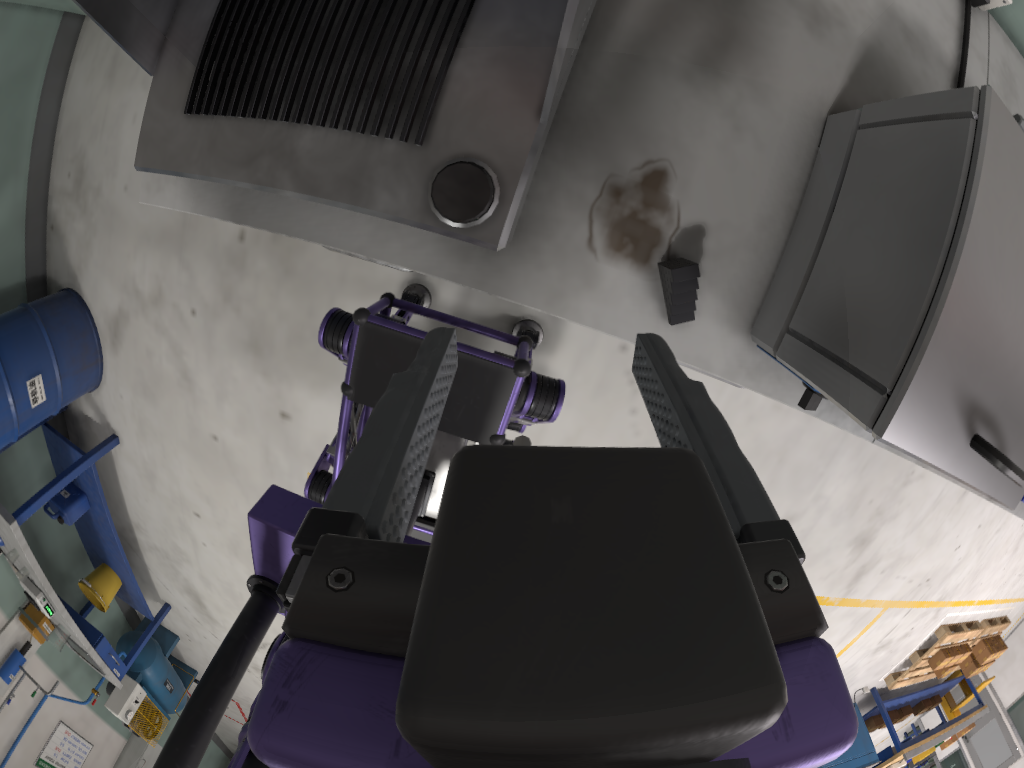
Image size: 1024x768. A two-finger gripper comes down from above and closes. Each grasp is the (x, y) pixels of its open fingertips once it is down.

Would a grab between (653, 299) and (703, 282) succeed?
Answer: Yes

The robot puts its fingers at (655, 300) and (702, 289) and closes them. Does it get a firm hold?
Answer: Yes

